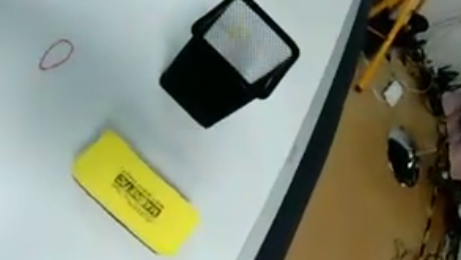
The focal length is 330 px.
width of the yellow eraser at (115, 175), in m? roughly 0.048 m
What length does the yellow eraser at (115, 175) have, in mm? roughly 110 mm
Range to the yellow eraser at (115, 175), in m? roughly 0.259 m
